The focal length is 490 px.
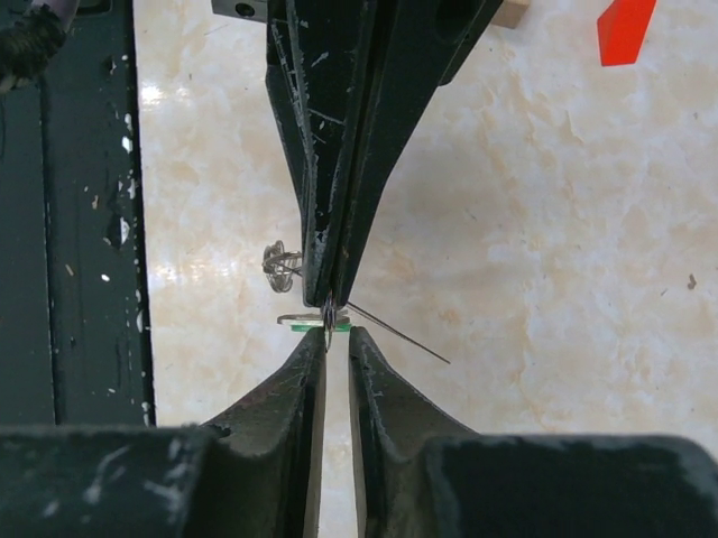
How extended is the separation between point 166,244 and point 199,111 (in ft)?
0.321

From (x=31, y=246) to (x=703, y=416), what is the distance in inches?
18.97

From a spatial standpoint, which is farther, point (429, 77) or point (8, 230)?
point (8, 230)

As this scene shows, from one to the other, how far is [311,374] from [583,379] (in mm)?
293

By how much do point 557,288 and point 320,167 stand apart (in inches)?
10.71

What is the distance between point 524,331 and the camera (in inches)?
13.33

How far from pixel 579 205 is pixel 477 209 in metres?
0.073

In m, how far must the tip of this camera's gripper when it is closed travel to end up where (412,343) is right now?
0.195

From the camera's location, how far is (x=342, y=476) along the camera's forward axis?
33.1 cm

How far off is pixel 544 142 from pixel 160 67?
28.0cm

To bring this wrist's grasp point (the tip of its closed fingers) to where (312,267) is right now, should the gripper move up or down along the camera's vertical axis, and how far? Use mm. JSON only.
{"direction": "up", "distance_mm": 22}

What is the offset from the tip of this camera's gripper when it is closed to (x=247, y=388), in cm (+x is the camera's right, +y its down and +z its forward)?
(-7.1, 6.1, 18.5)

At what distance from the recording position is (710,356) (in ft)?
1.115

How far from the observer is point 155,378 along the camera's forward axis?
0.333m

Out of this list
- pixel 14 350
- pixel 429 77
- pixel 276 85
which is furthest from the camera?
pixel 14 350

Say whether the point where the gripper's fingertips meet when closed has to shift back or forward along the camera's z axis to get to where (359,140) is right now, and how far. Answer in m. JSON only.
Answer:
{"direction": "back", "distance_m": 0.035}

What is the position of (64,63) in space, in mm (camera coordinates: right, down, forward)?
(-210, -147, 340)

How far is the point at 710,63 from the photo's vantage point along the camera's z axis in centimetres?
35.2

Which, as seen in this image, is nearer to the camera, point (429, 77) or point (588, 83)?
point (429, 77)

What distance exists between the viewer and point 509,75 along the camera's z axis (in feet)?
1.144

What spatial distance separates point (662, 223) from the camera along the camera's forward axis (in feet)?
1.131

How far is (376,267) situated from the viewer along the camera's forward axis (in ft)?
1.114

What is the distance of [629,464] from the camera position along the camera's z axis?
0.033 meters

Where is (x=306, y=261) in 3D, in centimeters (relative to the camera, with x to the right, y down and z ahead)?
(-1.4, -0.2, 13.0)

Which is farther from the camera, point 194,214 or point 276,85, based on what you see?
point 194,214

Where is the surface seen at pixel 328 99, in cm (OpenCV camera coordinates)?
(-0.7, -3.7, 10.7)

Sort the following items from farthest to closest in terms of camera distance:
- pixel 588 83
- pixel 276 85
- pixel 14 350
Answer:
pixel 588 83 → pixel 14 350 → pixel 276 85
